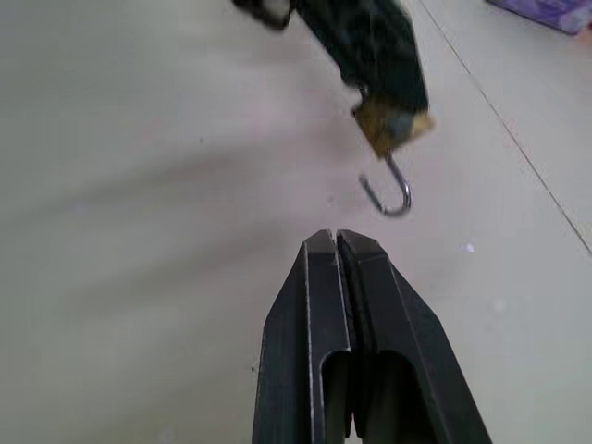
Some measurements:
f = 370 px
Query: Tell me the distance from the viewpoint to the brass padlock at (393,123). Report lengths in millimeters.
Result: 142 millimeters
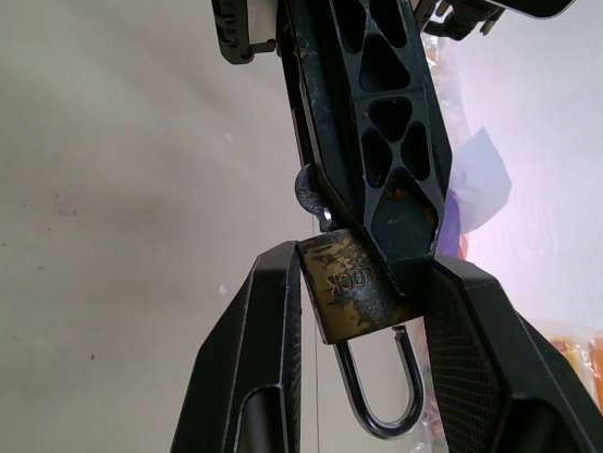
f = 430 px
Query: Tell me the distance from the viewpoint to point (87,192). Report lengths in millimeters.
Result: 173 millimeters
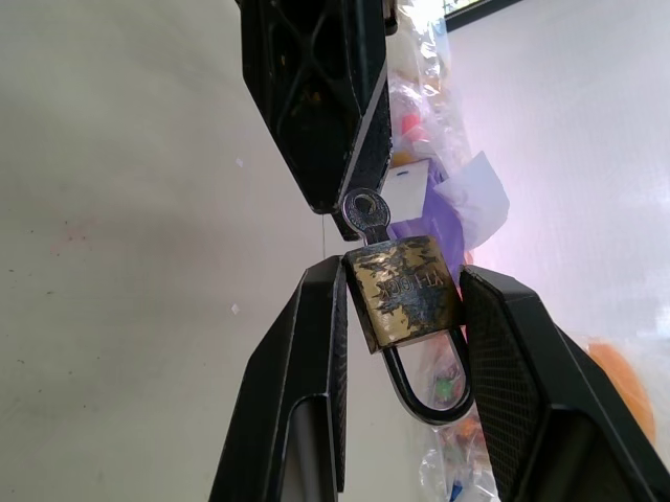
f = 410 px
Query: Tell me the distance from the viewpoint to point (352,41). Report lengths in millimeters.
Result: 83 millimeters
